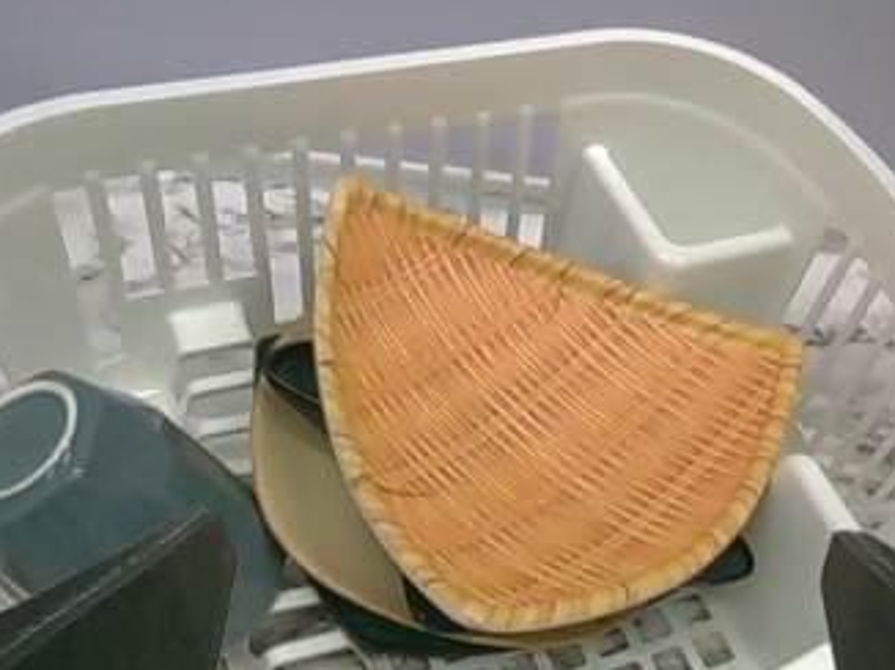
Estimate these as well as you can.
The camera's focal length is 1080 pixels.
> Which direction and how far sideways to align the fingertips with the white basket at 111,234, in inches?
Laterally, the white basket at 111,234 lies away from the gripper tips by 7.5 in to the left.
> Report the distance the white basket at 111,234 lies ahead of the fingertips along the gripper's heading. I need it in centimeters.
Along the gripper's pointing direction, the white basket at 111,234 lies ahead of the fingertips by 28.1 cm.
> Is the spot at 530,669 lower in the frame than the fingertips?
Yes.
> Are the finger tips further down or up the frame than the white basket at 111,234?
The finger tips are further down in the frame.
